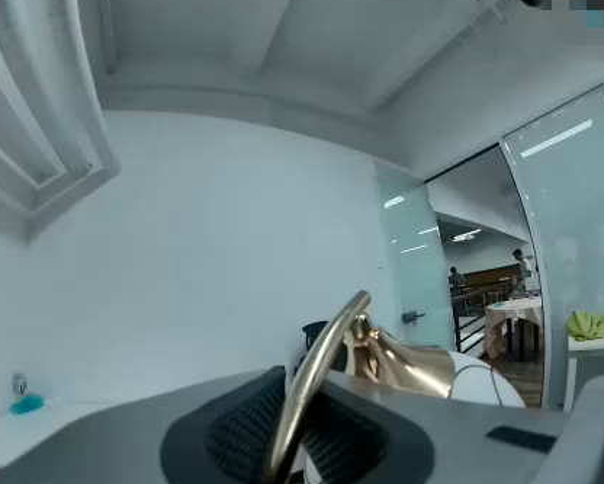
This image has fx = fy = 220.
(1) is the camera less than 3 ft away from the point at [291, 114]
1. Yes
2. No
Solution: 2
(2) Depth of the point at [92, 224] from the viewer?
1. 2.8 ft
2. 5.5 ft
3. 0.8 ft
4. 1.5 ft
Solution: 1
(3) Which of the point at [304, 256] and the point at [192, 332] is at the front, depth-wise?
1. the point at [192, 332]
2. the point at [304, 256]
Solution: 1
